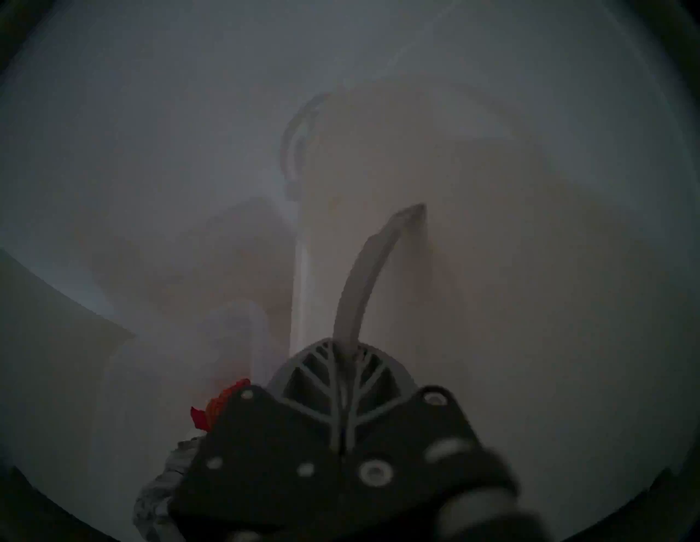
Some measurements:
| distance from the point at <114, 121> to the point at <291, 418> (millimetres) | 362 |
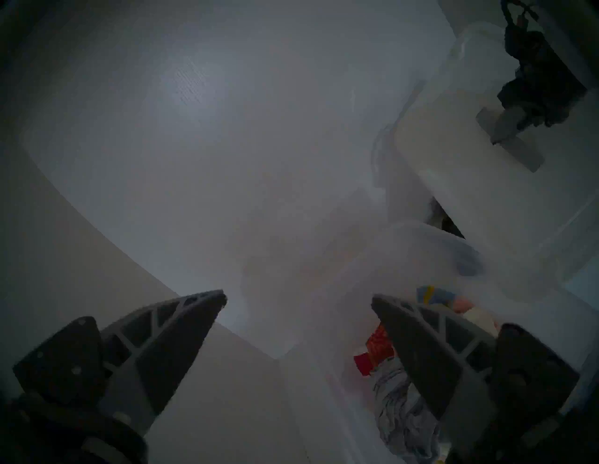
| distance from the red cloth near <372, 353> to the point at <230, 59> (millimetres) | 620 |
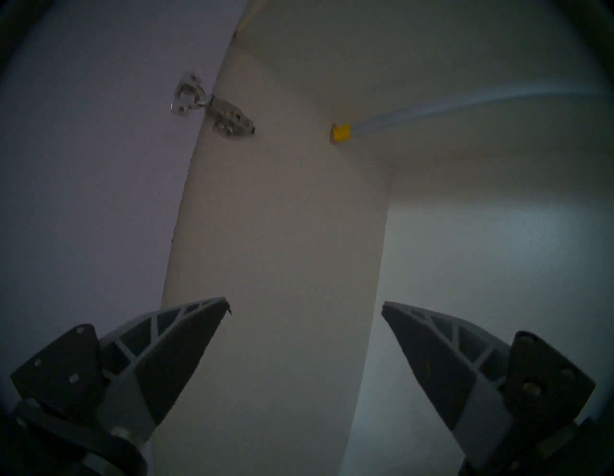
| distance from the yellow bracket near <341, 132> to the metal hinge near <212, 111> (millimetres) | 243 |
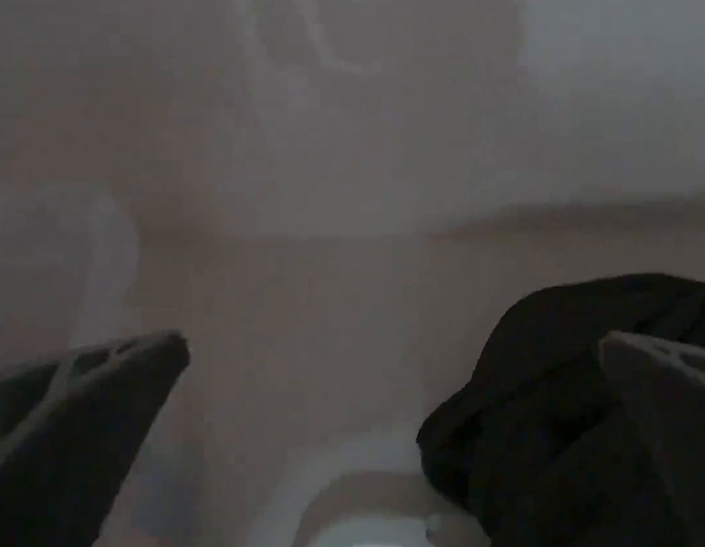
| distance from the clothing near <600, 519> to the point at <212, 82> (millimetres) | 339 |
